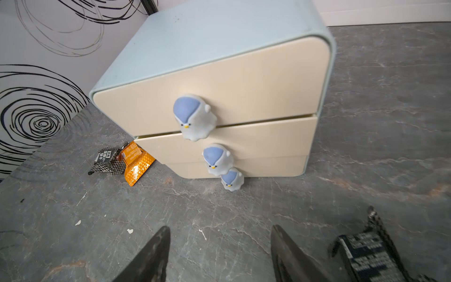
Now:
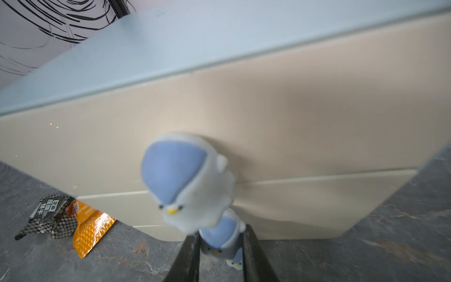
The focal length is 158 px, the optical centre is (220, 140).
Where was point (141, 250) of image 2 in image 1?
[168, 182]
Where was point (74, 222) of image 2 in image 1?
[123, 165]
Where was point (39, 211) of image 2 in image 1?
[100, 158]
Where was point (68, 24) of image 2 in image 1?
[96, 6]
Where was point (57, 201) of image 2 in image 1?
[110, 152]
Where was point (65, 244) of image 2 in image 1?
[119, 179]
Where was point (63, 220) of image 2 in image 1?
[115, 164]
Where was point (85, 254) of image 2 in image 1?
[133, 184]
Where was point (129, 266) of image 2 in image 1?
[162, 191]
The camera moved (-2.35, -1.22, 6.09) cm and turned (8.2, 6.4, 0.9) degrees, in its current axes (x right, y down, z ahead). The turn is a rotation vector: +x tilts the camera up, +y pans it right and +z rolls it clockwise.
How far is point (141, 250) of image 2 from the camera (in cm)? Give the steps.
Match in image 1: (168, 182)
Lens distortion: small, but non-square pixels can throw off triangulation
Estimated depth ≈ 17.3 cm
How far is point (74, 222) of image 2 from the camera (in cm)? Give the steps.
Match in image 1: (123, 165)
Lens distortion: small, but non-square pixels can throw off triangulation
Estimated depth ≈ 20.9 cm
